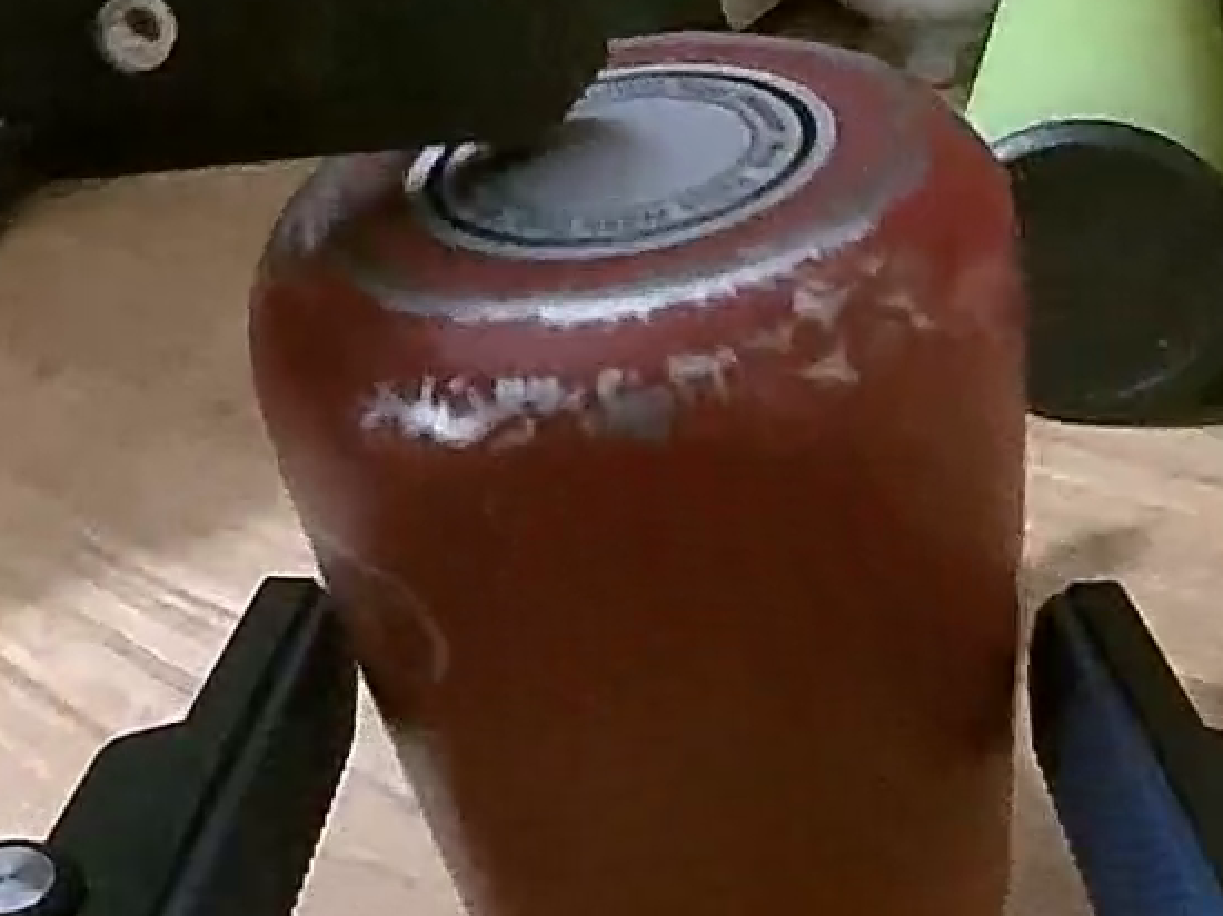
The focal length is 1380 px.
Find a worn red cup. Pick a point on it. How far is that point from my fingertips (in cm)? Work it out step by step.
Where the fingertips would meet: at (693, 656), depth ≈ 12.9 cm
Worn red cup: at (685, 579), depth ≈ 8.5 cm
Ahead = object depth - fingertip depth = 8.5 - 12.9 = -4.4 cm
Right of the fingertips ≈ -0.1 cm
Down from the fingertips ≈ -1.7 cm
Total distance = √(ahead² + right² + down²) = √((-4.4)² + (-0.1)² + (-1.7)²) = 4.7 cm
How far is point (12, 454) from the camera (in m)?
0.307
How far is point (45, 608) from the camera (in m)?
0.257
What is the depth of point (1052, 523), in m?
0.245
